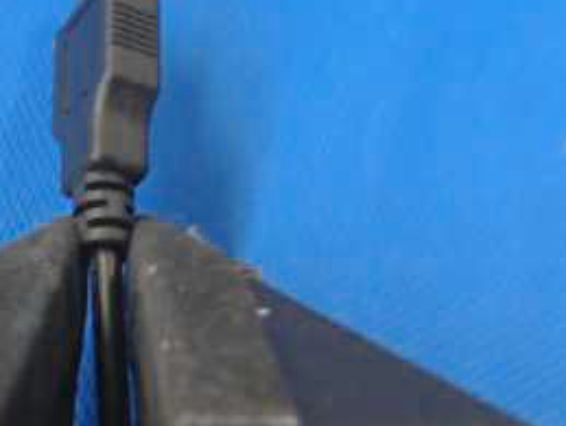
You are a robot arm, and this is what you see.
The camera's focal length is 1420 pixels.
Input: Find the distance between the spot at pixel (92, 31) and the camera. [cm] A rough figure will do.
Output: 16 cm
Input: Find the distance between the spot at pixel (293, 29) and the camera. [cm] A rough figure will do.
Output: 20 cm
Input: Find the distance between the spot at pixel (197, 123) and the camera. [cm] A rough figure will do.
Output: 19 cm
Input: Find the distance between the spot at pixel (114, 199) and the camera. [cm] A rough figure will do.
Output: 16 cm
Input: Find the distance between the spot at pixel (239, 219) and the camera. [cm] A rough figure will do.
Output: 18 cm
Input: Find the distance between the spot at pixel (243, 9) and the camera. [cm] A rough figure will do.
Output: 20 cm
